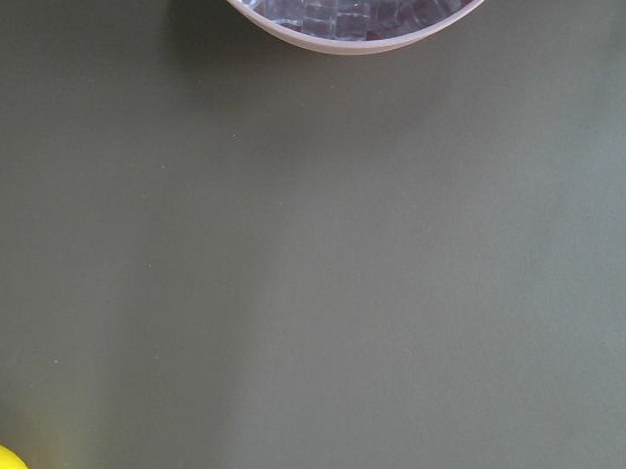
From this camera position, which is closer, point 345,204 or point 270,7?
point 270,7

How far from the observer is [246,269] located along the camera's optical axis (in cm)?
37.1

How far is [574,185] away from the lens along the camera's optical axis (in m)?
0.371

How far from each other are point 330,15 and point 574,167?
198 millimetres

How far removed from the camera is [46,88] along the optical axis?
1.203 ft

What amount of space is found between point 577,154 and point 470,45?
0.107 m

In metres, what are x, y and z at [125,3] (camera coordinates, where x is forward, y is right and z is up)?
(0.366, -0.133, 0.163)

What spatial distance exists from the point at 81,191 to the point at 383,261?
219 mm

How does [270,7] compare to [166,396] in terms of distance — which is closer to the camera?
[270,7]

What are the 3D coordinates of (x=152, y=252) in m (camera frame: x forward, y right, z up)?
(0.371, -0.113, -0.013)

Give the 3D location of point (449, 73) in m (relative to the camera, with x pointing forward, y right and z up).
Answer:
(0.369, 0.095, 0.112)

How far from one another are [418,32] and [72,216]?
26.1 cm

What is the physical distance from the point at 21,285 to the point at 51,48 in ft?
0.558

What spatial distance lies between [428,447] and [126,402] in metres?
0.215

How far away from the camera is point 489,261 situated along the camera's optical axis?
0.372 metres

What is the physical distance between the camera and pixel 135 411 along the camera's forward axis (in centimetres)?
37.4

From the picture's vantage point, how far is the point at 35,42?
36.6cm

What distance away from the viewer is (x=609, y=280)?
1.224 feet

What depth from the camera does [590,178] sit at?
37.1 centimetres

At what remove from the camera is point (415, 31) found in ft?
0.982

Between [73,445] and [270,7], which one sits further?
[73,445]
